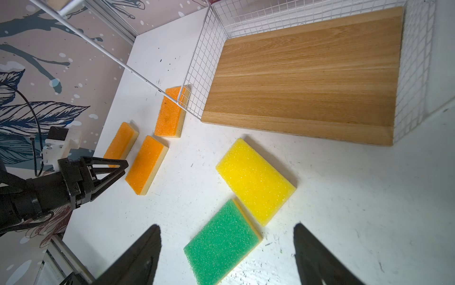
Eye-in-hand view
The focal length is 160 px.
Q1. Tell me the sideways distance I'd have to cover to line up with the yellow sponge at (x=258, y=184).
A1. 49 millimeters right

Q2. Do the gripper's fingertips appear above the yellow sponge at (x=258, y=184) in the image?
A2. no

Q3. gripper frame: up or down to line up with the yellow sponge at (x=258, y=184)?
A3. down

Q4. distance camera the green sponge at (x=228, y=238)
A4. approximately 237 millimeters

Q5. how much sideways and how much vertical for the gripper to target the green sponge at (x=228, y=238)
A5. 4 millimeters right, 140 millimeters down

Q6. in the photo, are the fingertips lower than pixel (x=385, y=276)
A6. no

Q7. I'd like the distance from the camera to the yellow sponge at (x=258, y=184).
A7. approximately 237 millimeters

